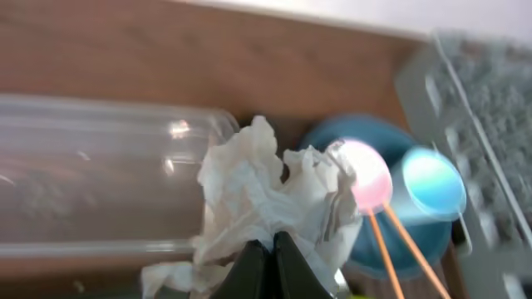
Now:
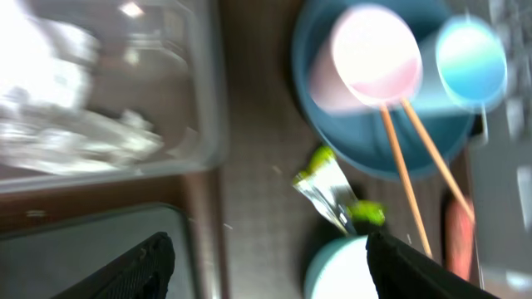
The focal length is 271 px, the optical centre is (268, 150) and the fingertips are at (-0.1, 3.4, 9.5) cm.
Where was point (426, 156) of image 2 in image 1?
[412, 258]
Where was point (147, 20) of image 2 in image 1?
[189, 141]
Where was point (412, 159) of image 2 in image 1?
[400, 260]
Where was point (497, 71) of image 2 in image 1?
[455, 187]
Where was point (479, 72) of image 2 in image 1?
[441, 188]
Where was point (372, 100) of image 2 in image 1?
[361, 204]
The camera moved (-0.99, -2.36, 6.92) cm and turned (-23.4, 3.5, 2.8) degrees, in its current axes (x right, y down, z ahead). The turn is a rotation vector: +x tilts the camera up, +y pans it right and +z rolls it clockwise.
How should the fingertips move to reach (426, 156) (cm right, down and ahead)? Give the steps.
In image 1: (412, 258)
Lens distortion: small
With the camera's turn undone = (412, 258) rotated by (23.4, -3.5, -2.8) degrees = (385, 135)
Parallax in x = 385 - 426 = -41 px
Pixels from centre = 385 - 268 = 117 px
Depth = (focal length × move right - pixels from centre × move ahead) / parallax = (271 × (-0.99) - 117 × 6.92) / (-41) = (-268.29 - 809.64) / (-41) = -1077.93 / (-41) = 26.3 cm
Right of the camera ≈ 15.5 cm
Down from the camera ≈ 0.6 cm
From the fingertips = (right, down, depth) - fingertips = (15.5, 0.6, 26.3) - (-0.1, 3.4, 9.5) = (15.6, -2.8, 16.8) cm
Between the fingers? no
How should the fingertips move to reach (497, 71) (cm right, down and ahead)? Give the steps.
In image 1: (455, 187)
Lens distortion: small
With the camera's turn undone = (455, 187) rotated by (23.4, -3.5, -2.8) degrees = (436, 66)
Parallax in x = 436 - 497 = -61 px
Pixels from centre = 436 - 268 = 168 px
Depth = (focal length × move right - pixels from centre × move ahead) / parallax = (271 × (-0.99) - 168 × 6.92) / (-61) = (-268.29 - 1162.56) / (-61) = -1430.85 / (-61) = 23.5 cm
Right of the camera ≈ 20.2 cm
Down from the camera ≈ -6.9 cm
From the fingertips = (right, down, depth) - fingertips = (20.2, -6.9, 23.5) - (-0.1, 3.4, 9.5) = (20.3, -10.3, 14.0) cm
Between the fingers? no
